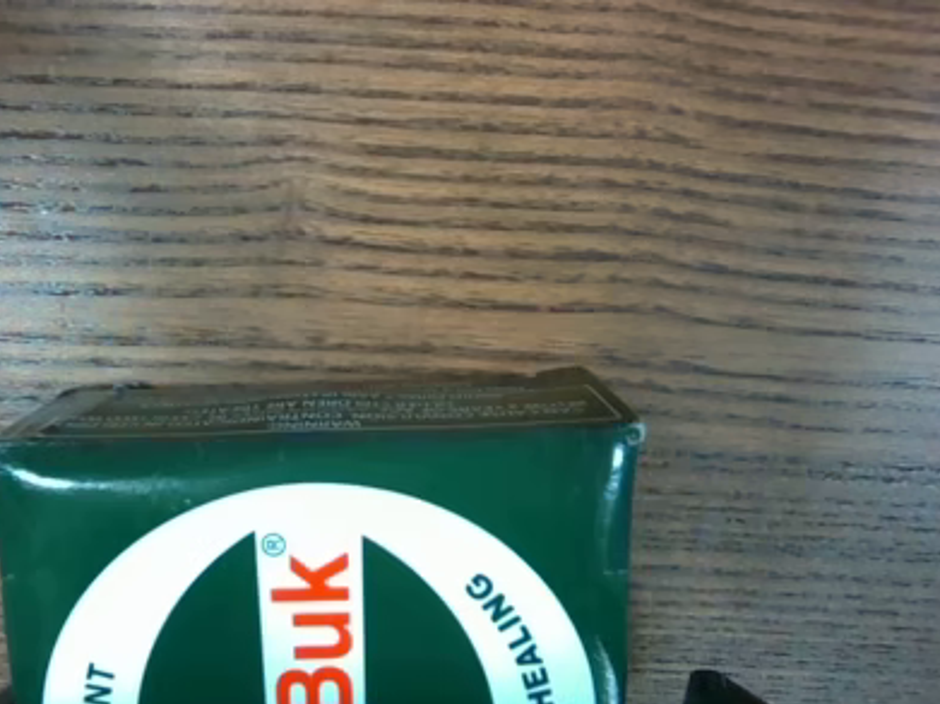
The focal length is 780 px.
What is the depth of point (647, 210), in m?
0.098
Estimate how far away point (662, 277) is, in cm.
9.9
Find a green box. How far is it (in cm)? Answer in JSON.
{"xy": [316, 563], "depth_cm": 7.7}
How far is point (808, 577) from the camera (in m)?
0.107
